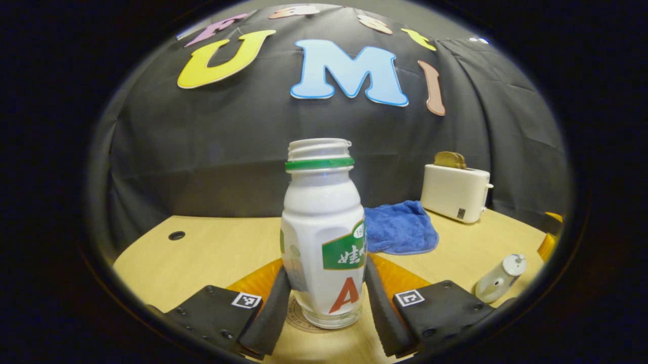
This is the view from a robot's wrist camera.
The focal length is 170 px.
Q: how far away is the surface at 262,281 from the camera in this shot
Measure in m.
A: Close to 0.088 m.
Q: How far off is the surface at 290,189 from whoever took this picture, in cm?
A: Close to 9.2 cm.
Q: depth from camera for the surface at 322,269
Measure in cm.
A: Somewhere near 8.2 cm.
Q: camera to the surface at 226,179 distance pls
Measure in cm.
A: It's about 38.6 cm away.
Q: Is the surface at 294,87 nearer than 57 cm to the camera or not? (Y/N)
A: Y
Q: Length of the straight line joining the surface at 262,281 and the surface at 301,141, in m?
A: About 0.108 m apart.
